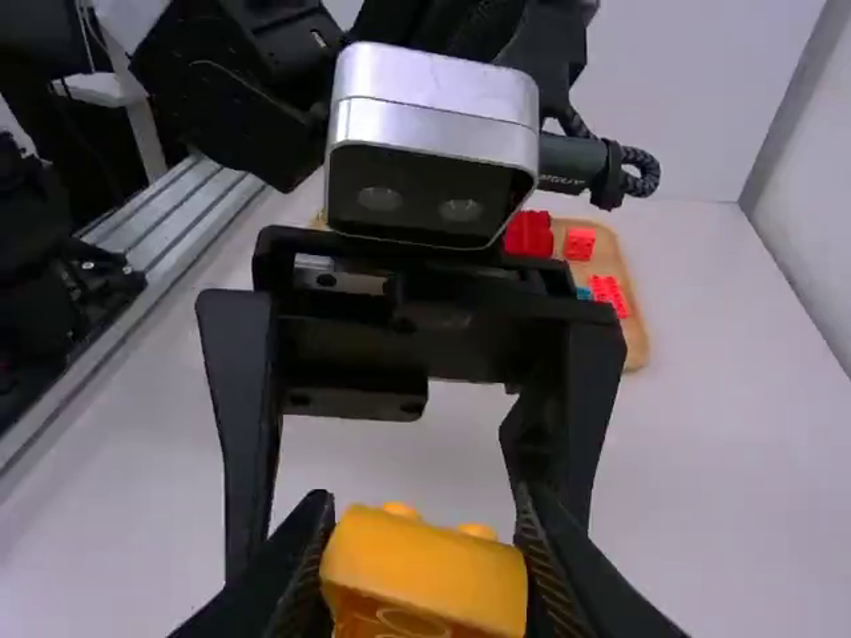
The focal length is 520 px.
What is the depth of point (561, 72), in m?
0.111
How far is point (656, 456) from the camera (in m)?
0.413
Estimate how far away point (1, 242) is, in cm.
32.9
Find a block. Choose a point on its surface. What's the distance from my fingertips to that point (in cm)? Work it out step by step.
Where the fingertips would meet: pixel (430, 516), depth ≈ 9.5 cm
Block: pixel (423, 570), depth ≈ 7.8 cm
Ahead = object depth - fingertip depth = 7.8 - 9.5 = -1.7 cm
Right of the fingertips ≈ -0.1 cm
Down from the fingertips ≈ 0.2 cm
Distance = √(ahead² + right² + down²) = √((-1.7)² + (-0.1)² + 0.2²) = 1.7 cm
